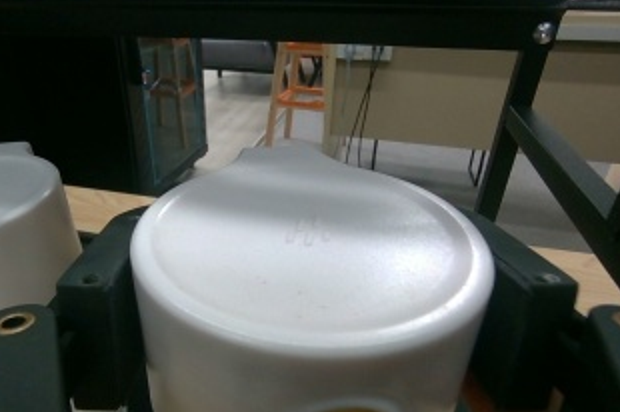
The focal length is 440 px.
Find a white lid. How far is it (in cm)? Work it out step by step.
Pixel: (301, 253)
Opposite edges: (155, 204), (476, 315)
Size in the image = √((476 − 155)² + (315 − 204)²) = 340 px
True size ≈ 5.0 cm
Distance from the camera = focal length × true size ÷ size in the image = 440 × 5.0 ÷ 340 = 6.5 cm
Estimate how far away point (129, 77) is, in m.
1.32
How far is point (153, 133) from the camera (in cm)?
157.9
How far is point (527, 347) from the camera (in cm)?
6.3
